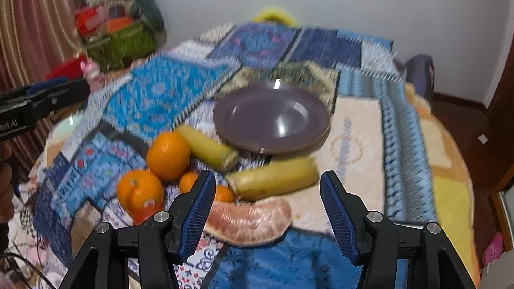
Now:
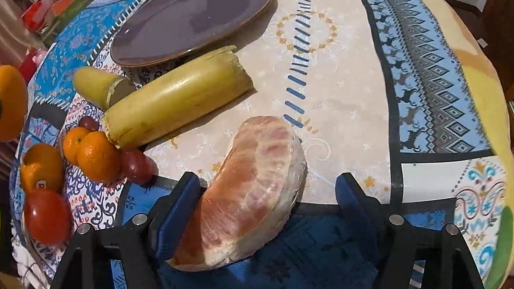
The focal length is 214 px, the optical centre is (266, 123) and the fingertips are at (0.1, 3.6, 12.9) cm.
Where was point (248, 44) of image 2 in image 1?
[314, 152]
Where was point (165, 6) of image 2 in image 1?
[253, 100]
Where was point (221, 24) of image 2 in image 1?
[299, 135]
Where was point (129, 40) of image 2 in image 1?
[226, 120]
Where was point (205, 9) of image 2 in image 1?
[285, 116]
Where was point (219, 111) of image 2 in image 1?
[300, 190]
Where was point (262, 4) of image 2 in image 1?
[324, 129]
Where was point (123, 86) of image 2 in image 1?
[235, 159]
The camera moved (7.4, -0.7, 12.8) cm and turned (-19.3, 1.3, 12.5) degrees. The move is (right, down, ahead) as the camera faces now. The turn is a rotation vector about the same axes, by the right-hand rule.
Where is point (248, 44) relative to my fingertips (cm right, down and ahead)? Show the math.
In image 1: (314, 152)
Lens distortion: small
Without the rotation = (314, 152) rotated by (19.3, -1.3, -12.5) degrees = (307, 69)
Disparity in x = 307 − 248 = 59 px
Pixels from centre = 307 − 266 = 41 px
Depth = (focal length × move right − pixels from centre × move ahead) ÷ disparity = (214 × 7.4 − 41 × 12.8) ÷ 59 = (1583.6 − 524.8) ÷ 59 = 1058.8 ÷ 59 = 17.9 cm
Right of the camera ≈ -1.6 cm
Down from the camera ≈ -7.0 cm
Offset = (right, down, depth) − fingertips = (-1.6, -7.0, 17.9) − (0.1, 3.6, 12.9) = (-1.7, -10.6, 5.0) cm
If I closed now, would that point be between the fingertips? no
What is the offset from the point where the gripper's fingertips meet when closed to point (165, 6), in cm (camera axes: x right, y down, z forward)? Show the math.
In image 1: (253, 100)
Lens distortion: too large to triangulate
Estimated depth ≈ 23.3 cm
Right of the camera ≈ -13.6 cm
Down from the camera ≈ -15.8 cm
Offset = (right, down, depth) − fingertips = (-13.6, -15.8, 23.3) − (0.1, 3.6, 12.9) = (-13.7, -19.4, 10.4) cm
If I closed now, would that point be between the fingertips? no
